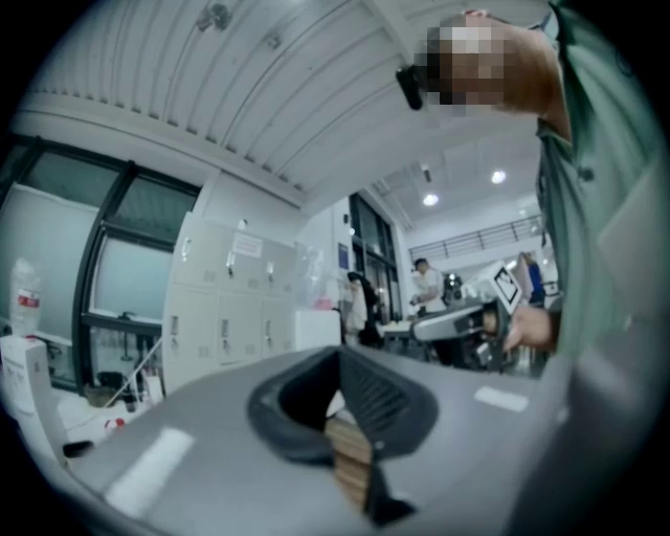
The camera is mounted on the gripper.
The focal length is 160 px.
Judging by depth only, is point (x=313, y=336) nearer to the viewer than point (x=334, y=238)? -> yes
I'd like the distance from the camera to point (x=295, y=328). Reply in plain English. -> The camera is 1.19 m from point (x=295, y=328).
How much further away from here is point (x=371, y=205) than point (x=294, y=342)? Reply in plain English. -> Around 3.90 m, I think.
